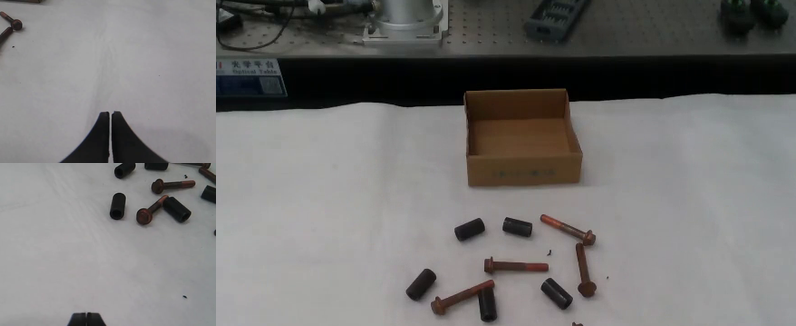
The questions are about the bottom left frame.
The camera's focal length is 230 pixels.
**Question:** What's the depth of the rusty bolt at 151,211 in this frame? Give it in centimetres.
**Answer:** Approximately 29.9 cm.

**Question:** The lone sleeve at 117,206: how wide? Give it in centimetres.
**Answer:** That'd be about 1.7 cm.

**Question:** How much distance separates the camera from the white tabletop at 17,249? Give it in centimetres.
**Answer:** That's 25.0 cm.

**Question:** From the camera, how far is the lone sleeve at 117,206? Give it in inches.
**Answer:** That's 11.3 in.

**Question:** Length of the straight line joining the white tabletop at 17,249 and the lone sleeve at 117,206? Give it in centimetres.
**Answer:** It's about 13.0 cm.

